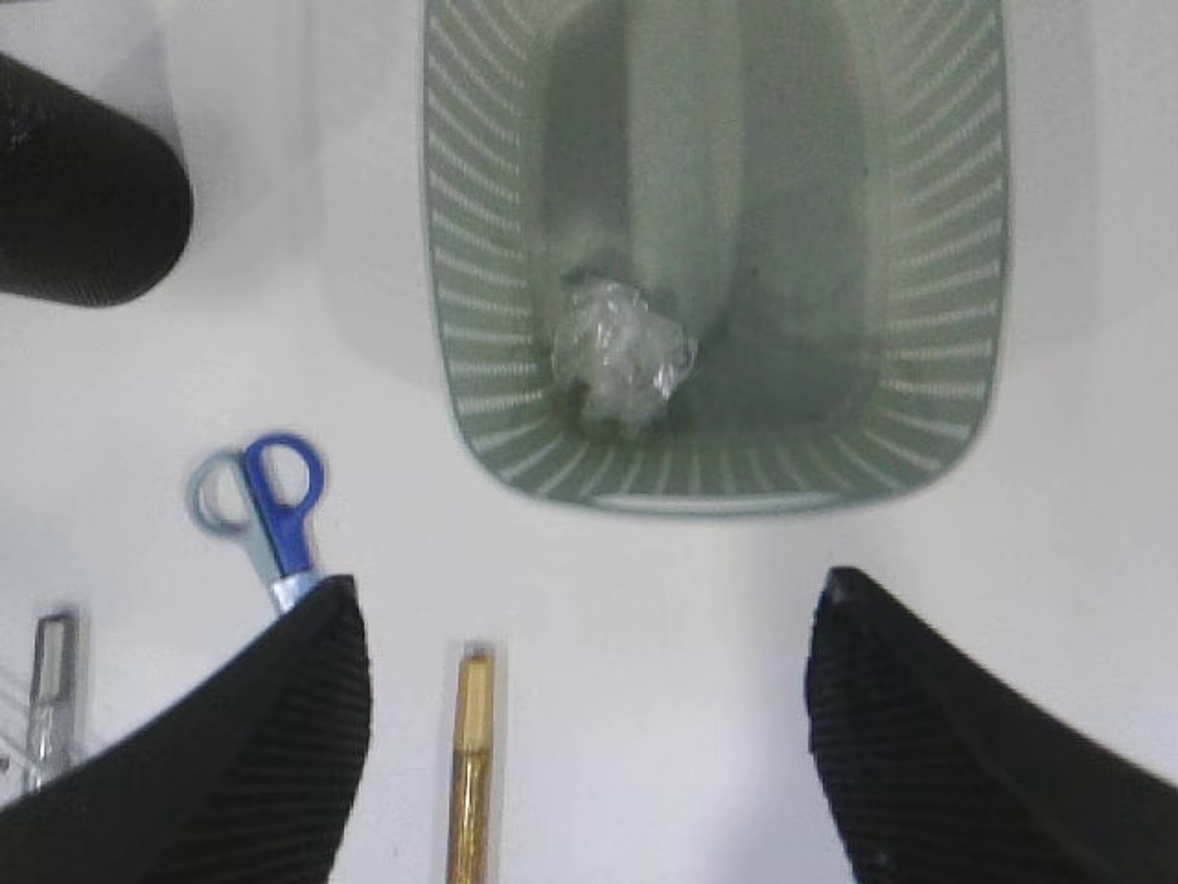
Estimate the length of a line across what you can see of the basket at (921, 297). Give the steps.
Physical span ≈ 15.8 cm
Opposite edges: (429, 258), (1005, 258)
Span in the image = 1005 - 429 = 576 px
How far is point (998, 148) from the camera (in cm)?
24.5
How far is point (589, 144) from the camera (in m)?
0.34
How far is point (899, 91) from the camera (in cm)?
31.6
